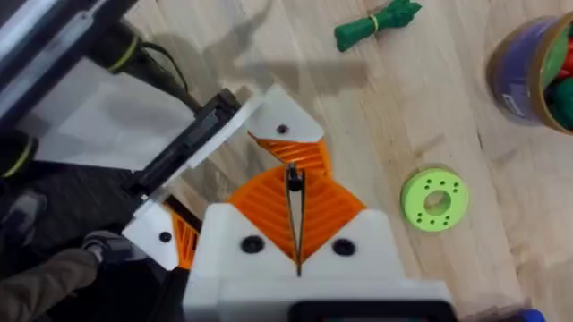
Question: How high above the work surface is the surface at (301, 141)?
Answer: 17.7 centimetres

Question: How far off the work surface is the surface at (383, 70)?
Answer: 0.0 centimetres

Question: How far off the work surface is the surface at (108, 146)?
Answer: 23.6 centimetres

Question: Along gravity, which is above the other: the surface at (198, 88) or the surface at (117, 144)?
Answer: the surface at (117, 144)

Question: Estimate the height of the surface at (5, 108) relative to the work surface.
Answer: 30.5 centimetres

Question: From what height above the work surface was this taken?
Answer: 42.3 centimetres

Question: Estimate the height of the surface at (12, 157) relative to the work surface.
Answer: 29.2 centimetres

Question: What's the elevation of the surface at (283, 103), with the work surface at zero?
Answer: 17.9 centimetres

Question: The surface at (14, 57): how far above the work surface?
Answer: 30.7 centimetres

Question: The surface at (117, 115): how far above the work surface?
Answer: 24.2 centimetres

